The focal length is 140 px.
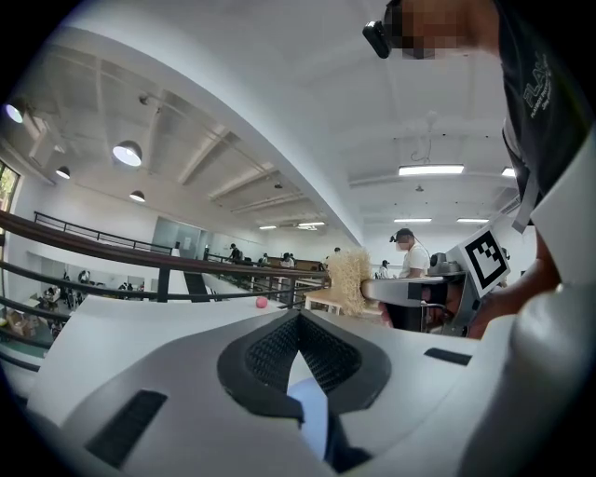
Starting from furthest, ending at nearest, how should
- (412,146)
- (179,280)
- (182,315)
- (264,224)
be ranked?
(264,224)
(179,280)
(412,146)
(182,315)

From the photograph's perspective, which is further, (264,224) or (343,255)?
(264,224)

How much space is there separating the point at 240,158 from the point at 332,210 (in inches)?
117.61

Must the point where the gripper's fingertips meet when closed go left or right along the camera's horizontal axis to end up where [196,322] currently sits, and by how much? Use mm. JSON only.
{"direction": "left", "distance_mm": 436}

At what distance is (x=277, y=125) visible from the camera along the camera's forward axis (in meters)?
1.294

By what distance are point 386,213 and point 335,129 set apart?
4041mm

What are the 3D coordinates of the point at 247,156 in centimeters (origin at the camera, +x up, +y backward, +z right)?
(187.1, -272.2, -110.7)

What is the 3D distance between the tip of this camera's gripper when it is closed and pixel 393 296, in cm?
10.1

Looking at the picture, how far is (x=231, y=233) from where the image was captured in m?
6.343

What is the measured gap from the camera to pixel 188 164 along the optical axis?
11.801 feet

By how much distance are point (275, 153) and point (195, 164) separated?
394.5 cm

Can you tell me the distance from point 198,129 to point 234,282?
4.694 m

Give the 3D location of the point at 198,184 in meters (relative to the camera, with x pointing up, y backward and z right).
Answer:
(2.282, -4.806, -4.005)

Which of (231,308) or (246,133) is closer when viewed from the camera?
(231,308)

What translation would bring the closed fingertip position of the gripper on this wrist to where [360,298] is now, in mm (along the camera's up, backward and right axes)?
(-25, -66, 78)

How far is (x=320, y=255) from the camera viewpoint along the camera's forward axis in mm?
6003

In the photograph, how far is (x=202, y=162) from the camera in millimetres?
3584

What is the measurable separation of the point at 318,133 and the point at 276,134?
4.184ft

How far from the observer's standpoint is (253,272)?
113.4 cm

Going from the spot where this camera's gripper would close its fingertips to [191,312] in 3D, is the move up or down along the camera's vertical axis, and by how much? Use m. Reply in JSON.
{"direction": "down", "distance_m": 0.294}

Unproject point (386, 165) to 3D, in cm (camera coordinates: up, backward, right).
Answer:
(187.3, -290.0, 217.7)

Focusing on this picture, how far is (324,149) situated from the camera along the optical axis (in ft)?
7.702

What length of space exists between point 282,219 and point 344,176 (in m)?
3.725

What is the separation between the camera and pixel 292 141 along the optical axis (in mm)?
1540

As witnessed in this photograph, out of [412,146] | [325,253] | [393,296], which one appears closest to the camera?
[393,296]

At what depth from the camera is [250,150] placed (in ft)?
10.203

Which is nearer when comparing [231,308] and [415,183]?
[231,308]
